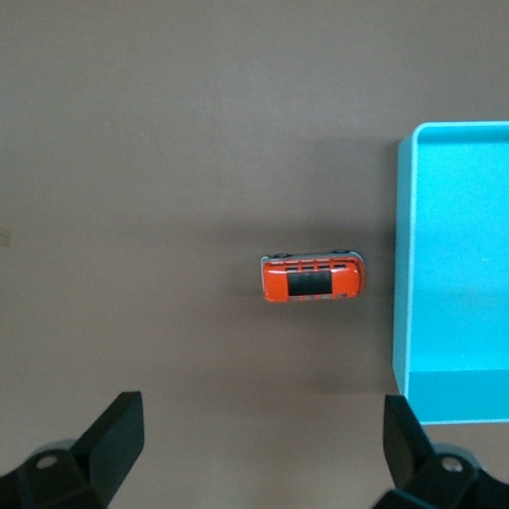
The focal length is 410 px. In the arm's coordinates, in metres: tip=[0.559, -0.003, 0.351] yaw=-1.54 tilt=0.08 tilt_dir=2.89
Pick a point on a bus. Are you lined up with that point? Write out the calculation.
Bus: at (313, 277)
Spot straight below the gripper: (289, 249)
Error right in the image ≈ 0.028 m
Error up in the image ≈ -0.021 m
Image right, in the arm's axes = (cos(yaw), sin(yaw)) = (cos(-1.54), sin(-1.54)) = (0.031, -1.000)
Image up, in the arm's axes = (-sin(yaw), cos(yaw)) = (1.000, 0.031)
Move = error right × image right + error up × image up = 0.028 × (0.031, -1.000) + (-0.021) × (1.000, 0.031) = (-0.020, -0.029) m
New position = tip + move = (0.559, -0.003) + (-0.020, -0.029) = (0.539, -0.032) m
Length of the move = √((-0.020)² + (-0.029)²) = 0.035 m
Lined up (within 0.02 m)? 0.035 ≥ 0.02, so no
